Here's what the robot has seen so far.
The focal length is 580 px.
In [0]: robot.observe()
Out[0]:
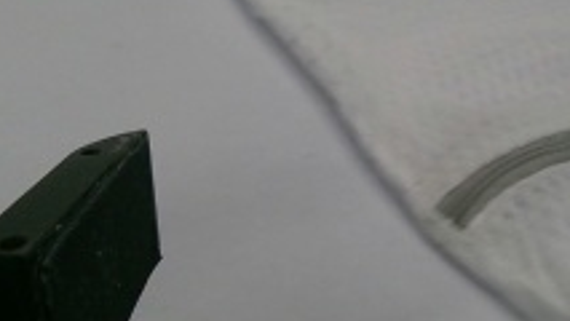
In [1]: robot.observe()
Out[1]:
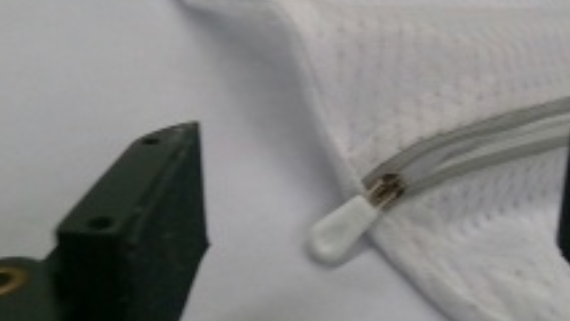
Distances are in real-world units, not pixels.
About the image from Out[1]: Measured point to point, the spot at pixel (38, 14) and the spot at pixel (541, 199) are 0.173 meters apart.
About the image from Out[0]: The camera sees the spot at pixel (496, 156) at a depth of 0.188 meters.
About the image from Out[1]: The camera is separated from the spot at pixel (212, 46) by 0.199 meters.
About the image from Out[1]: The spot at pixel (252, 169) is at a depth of 0.171 meters.
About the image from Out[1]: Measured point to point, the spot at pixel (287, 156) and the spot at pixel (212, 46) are 0.050 meters apart.
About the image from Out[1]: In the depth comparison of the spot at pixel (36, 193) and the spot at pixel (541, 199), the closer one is the spot at pixel (36, 193).
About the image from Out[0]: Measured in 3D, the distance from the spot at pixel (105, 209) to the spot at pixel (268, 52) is 0.146 meters.
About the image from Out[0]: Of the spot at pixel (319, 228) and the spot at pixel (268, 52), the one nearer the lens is the spot at pixel (319, 228).
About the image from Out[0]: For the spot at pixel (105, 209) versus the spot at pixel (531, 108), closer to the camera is the spot at pixel (105, 209).
